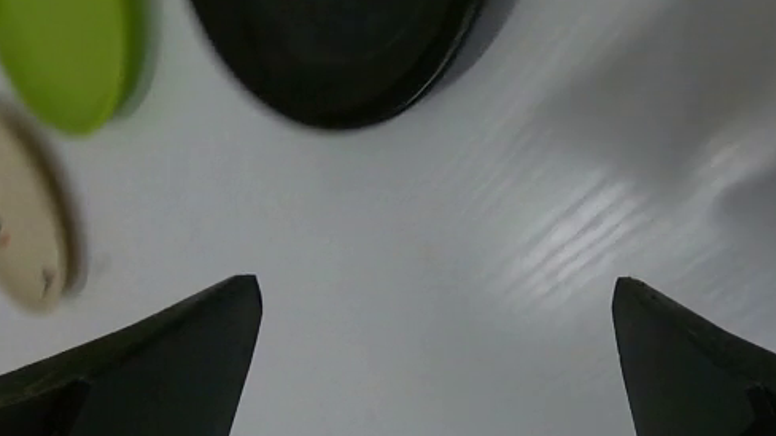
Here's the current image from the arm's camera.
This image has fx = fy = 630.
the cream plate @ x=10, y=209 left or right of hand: left
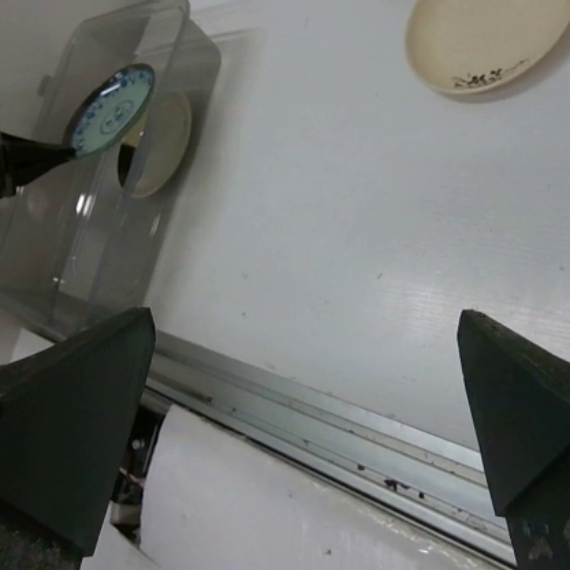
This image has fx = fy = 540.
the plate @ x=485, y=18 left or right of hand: right
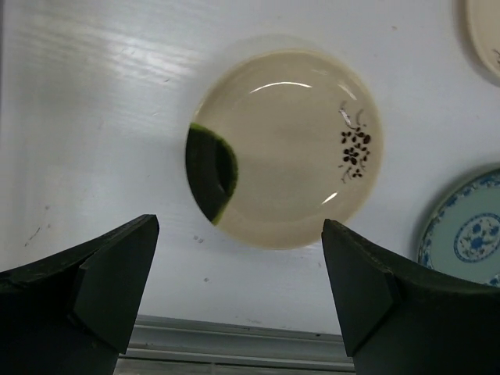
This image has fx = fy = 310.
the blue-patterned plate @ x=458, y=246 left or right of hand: right
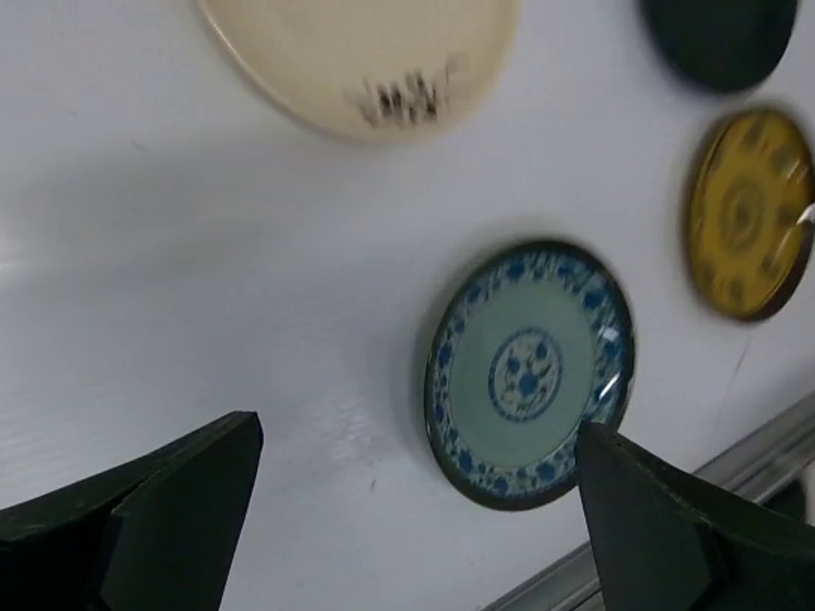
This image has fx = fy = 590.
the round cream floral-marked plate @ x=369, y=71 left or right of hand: left
